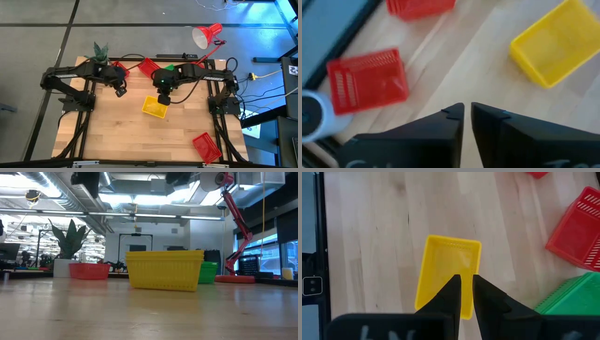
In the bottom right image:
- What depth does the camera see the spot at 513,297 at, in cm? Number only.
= 35.5
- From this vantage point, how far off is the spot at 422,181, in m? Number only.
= 0.405
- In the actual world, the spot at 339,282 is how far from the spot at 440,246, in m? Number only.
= 0.284
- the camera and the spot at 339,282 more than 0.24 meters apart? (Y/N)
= Y
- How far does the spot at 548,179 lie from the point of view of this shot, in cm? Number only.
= 38.0
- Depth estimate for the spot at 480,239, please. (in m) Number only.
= 0.376
